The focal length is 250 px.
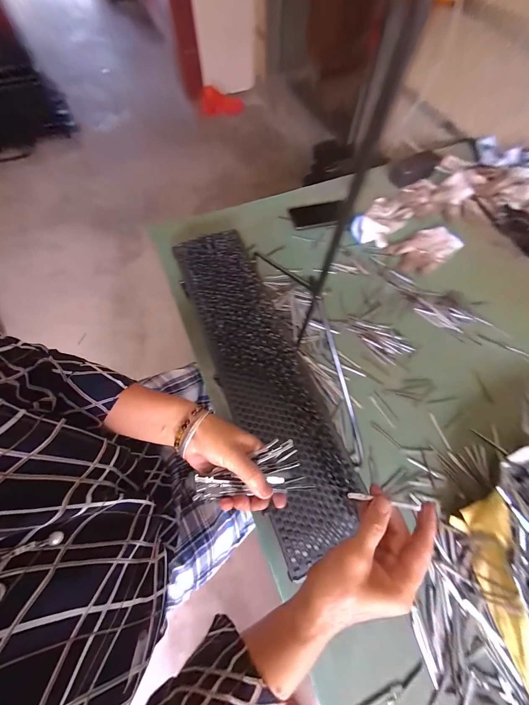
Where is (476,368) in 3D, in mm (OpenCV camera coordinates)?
(439, 33, 527)

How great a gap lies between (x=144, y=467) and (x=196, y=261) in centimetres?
38.4

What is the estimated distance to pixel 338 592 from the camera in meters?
0.220

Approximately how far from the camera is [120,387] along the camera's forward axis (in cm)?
31.3

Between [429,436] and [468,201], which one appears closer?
[429,436]

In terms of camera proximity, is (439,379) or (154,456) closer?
(154,456)

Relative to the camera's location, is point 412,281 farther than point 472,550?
Yes

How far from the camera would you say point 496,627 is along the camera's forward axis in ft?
1.183

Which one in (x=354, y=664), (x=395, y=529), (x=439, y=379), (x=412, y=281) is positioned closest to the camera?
(x=395, y=529)

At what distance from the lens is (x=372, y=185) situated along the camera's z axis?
0.746m

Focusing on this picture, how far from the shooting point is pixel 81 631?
19.2cm

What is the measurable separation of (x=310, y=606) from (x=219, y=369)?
12.21 inches

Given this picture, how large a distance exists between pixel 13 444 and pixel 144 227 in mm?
1585

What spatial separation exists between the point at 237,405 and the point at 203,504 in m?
0.185

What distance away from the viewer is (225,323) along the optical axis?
45.3 centimetres

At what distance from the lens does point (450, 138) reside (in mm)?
932

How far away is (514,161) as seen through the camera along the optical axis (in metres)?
0.717

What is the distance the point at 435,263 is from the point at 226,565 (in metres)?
1.129

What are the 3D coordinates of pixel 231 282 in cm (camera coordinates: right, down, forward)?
(-6.2, -13.3, 48.2)

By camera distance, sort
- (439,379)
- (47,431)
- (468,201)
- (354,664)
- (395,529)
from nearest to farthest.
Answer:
(47,431) → (395,529) → (354,664) → (439,379) → (468,201)

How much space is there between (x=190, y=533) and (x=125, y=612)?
181 millimetres

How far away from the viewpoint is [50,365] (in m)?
0.298

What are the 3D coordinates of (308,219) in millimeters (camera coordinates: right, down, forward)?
(115, -345, 660)
